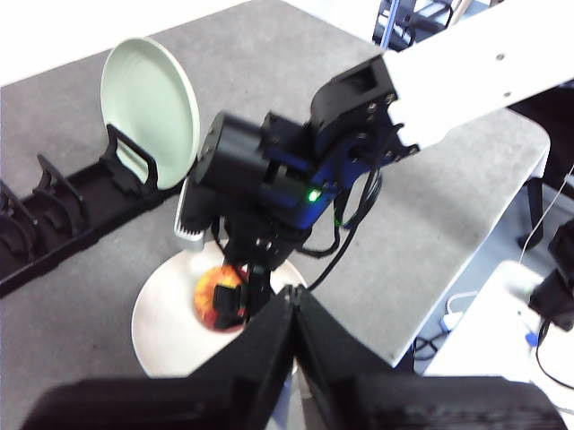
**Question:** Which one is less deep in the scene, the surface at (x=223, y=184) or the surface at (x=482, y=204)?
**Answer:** the surface at (x=223, y=184)

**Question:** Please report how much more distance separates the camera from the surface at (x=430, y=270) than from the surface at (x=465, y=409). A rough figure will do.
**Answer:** about 51 centimetres

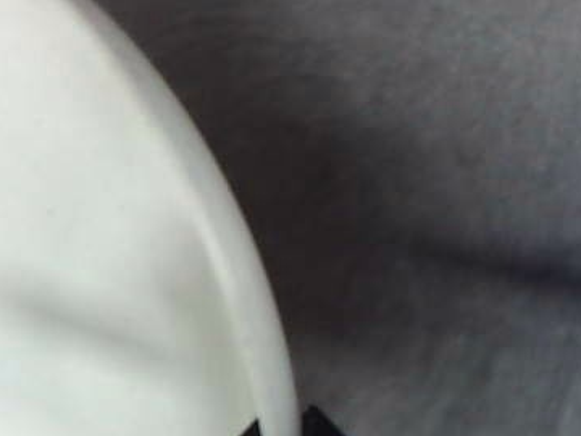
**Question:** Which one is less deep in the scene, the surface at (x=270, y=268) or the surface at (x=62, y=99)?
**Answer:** the surface at (x=62, y=99)

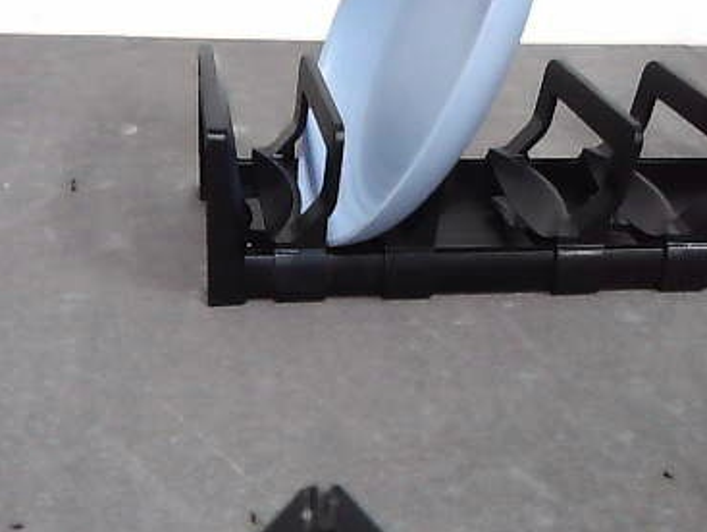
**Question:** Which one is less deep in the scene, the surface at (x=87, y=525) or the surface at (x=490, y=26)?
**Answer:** the surface at (x=87, y=525)

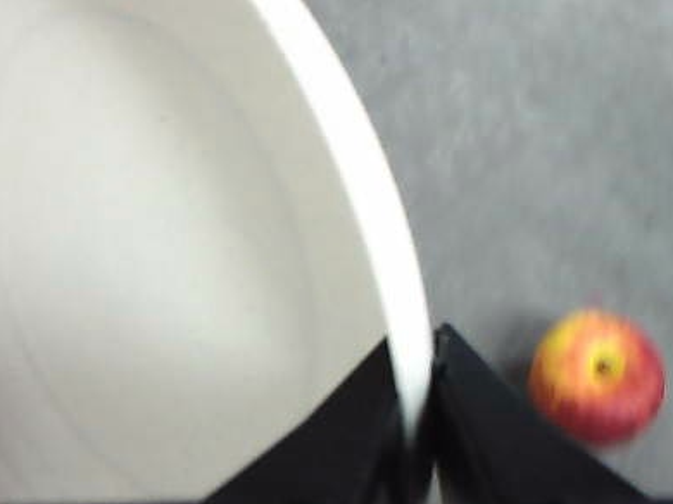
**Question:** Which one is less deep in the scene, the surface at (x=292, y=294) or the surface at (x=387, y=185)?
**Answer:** the surface at (x=387, y=185)

